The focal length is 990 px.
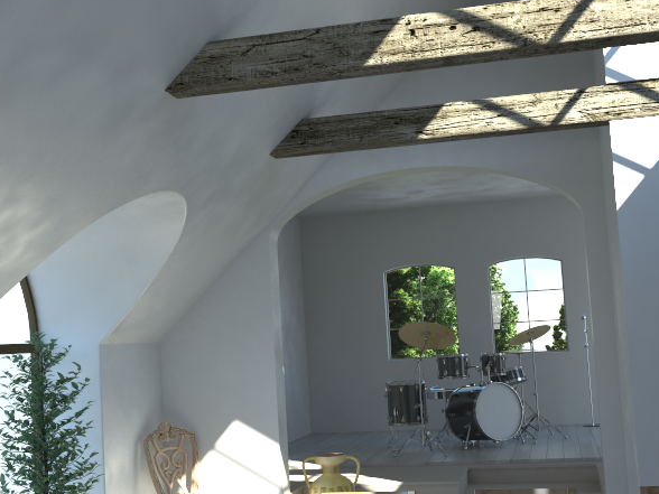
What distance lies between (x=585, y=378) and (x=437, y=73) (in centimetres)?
597

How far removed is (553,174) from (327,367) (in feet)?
20.4

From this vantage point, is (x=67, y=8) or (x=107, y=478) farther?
(x=107, y=478)

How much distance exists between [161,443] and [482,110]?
392cm

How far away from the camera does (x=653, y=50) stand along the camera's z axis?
6586 millimetres

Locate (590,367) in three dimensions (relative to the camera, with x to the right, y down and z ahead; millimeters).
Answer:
(3317, 1542, 12703)

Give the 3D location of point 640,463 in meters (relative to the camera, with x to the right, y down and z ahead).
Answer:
(1.99, 1.39, 6.40)

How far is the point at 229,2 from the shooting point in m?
5.04

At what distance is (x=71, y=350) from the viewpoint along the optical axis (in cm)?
744

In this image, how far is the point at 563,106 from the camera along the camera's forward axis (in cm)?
670

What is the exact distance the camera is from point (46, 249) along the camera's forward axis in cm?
554

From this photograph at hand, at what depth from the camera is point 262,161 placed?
23.4 ft

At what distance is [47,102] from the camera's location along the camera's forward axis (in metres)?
4.45

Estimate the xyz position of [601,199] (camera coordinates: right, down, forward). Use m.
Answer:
(2.13, -0.37, 7.82)

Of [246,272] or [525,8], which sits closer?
[525,8]

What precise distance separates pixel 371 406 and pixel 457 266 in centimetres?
219

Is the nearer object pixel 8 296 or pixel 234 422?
pixel 8 296

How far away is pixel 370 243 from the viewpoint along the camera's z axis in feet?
44.2

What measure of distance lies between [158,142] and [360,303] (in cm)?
804

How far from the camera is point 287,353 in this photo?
12.6 metres

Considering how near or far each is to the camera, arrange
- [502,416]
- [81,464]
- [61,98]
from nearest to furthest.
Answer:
[61,98] < [81,464] < [502,416]

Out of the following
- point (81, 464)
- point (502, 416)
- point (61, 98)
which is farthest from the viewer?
point (502, 416)

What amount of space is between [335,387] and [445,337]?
10.1 ft
